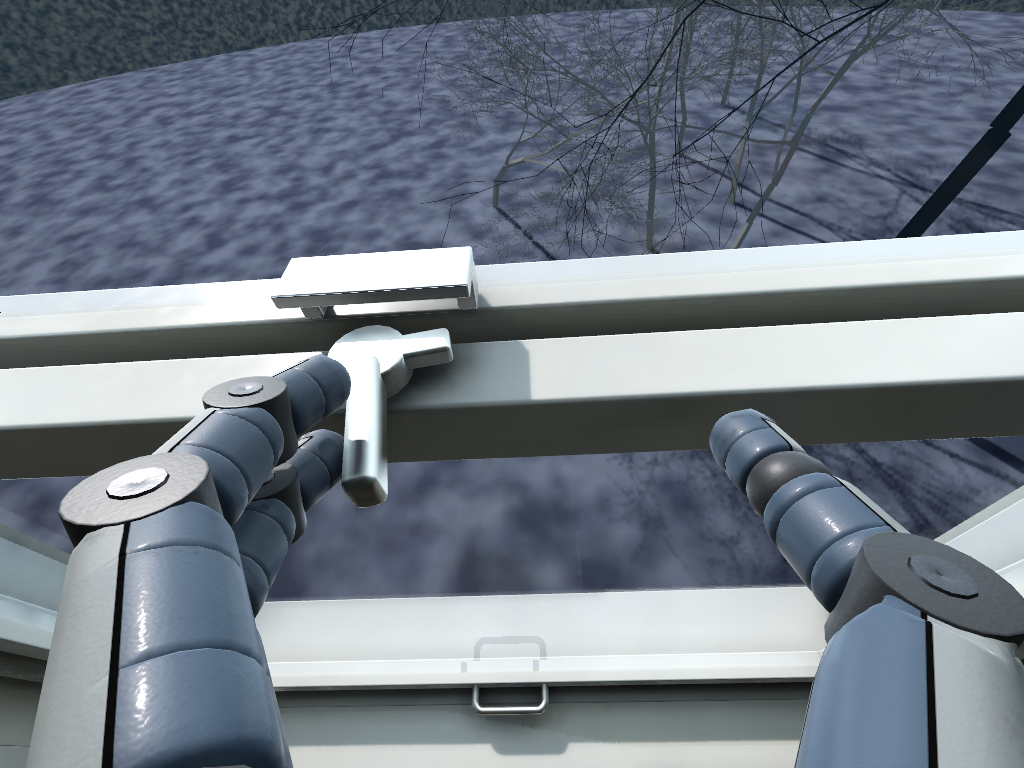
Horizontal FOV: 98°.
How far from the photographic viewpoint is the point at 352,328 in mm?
190

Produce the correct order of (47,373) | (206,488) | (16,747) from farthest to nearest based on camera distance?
(16,747) > (47,373) > (206,488)

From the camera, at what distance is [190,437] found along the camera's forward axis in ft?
0.256

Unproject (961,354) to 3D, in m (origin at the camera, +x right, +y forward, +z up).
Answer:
(0.152, 0.152, 0.010)

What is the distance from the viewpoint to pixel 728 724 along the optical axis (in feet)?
2.050

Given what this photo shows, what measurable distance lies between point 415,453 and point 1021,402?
21.4 cm

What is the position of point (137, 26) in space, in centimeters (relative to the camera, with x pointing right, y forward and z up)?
(-1639.2, 1964.3, 1564.8)

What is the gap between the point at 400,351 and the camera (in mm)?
154

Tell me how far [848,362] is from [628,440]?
0.257ft

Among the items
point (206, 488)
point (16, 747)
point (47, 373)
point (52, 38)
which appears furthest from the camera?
point (52, 38)

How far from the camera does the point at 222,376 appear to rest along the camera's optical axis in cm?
17.0

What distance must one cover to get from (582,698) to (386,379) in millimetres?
698

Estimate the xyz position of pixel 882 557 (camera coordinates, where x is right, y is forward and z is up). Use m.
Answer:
(0.060, 0.072, -0.028)

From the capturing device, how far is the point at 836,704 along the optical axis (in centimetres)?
5.5

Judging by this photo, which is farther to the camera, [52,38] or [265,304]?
[52,38]

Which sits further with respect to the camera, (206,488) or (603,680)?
(603,680)

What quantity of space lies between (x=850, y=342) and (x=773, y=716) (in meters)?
0.713

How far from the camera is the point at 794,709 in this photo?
63.0cm

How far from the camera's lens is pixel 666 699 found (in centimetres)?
64.6

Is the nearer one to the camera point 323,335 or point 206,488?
point 206,488

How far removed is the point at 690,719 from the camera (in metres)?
0.631

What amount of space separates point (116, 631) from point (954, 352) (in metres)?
0.221

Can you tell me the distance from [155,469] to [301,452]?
0.161 feet
